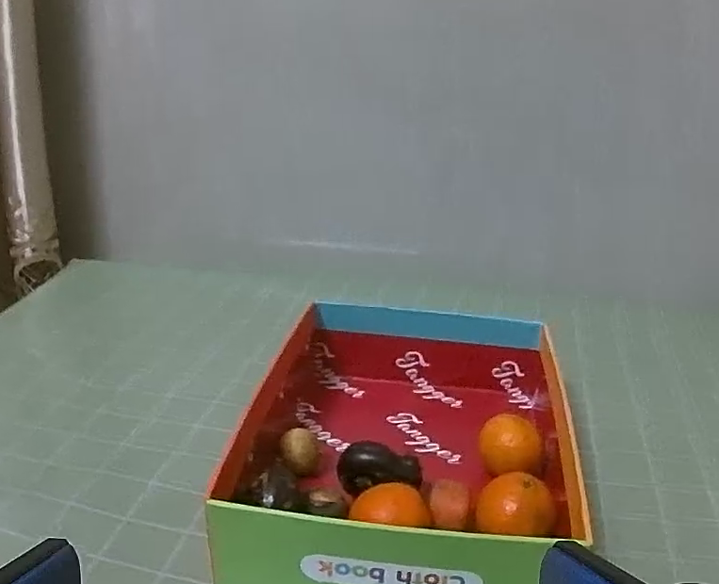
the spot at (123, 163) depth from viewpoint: 780 mm
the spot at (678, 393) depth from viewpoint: 512 mm
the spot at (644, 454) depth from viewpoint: 432 mm
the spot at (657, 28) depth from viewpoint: 607 mm
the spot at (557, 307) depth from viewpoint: 666 mm
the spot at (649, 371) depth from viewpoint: 546 mm
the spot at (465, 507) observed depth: 334 mm
